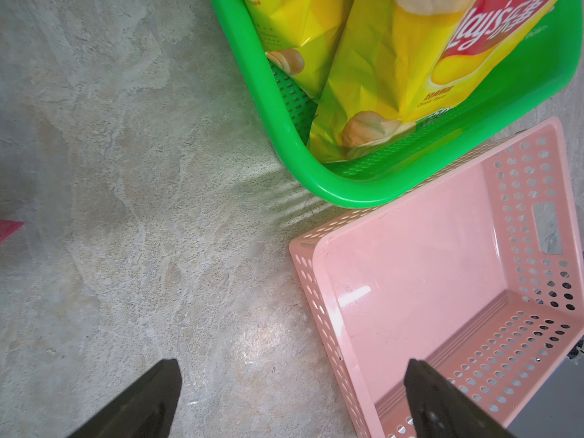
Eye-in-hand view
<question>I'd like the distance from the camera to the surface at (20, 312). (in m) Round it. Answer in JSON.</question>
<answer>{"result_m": 0.17}</answer>
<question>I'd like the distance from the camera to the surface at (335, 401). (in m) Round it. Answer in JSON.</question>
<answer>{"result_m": 0.26}</answer>
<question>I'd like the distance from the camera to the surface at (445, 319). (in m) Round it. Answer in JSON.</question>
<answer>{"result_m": 0.31}</answer>
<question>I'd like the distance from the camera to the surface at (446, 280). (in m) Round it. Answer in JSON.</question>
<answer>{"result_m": 0.32}</answer>
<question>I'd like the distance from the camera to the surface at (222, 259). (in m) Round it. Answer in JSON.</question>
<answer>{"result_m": 0.22}</answer>
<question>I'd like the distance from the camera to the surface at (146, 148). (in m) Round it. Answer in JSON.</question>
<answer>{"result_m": 0.20}</answer>
